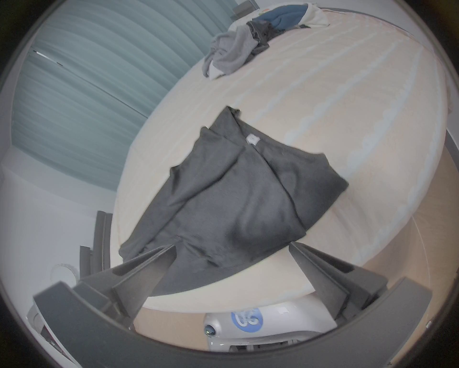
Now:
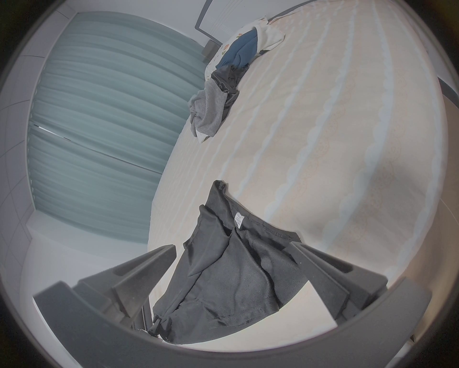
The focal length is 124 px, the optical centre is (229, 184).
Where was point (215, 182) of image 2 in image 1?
[227, 107]
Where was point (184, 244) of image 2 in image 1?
[171, 168]
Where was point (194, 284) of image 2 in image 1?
[172, 218]
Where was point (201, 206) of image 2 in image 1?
[203, 128]
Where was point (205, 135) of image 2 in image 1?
[220, 72]
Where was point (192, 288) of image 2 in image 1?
[168, 223]
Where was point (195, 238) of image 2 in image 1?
[186, 164]
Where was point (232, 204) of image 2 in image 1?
[245, 126]
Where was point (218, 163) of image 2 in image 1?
[232, 96]
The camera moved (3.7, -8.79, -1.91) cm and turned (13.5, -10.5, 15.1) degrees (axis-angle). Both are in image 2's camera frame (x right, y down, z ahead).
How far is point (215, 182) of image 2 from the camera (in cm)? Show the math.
Same point in image 1: (227, 107)
Lens distortion: too large to triangulate
Estimated depth ≈ 25.9 cm
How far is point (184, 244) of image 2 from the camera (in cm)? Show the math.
Same point in image 1: (171, 168)
Lens distortion: too large to triangulate
Estimated depth ≈ 26.7 cm
